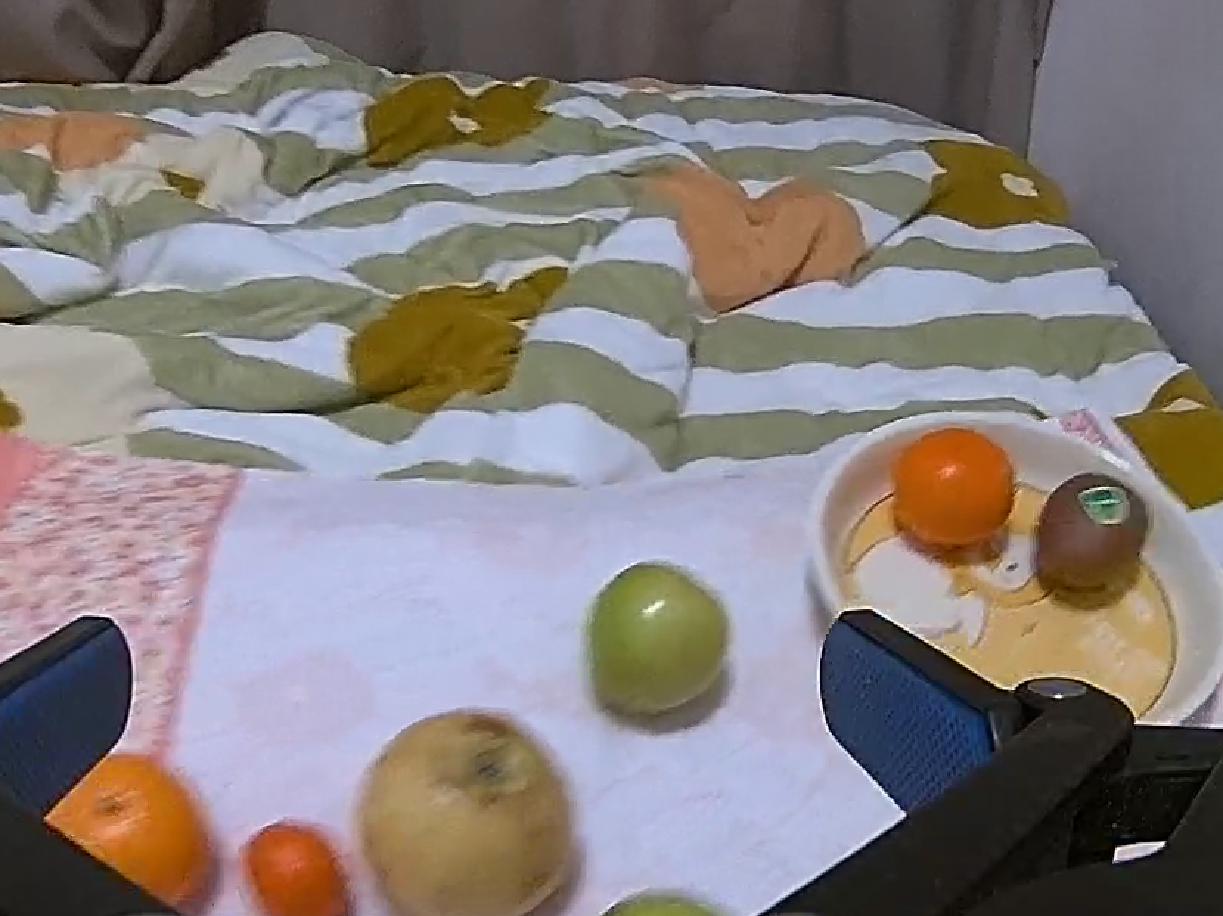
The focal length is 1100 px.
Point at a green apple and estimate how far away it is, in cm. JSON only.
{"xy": [654, 640], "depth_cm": 38.7}
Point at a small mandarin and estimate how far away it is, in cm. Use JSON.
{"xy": [297, 872], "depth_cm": 32.0}
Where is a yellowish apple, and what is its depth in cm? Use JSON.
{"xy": [466, 817], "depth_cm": 31.0}
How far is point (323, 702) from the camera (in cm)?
41.2
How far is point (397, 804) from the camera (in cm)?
31.8
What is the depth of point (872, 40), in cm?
151.6
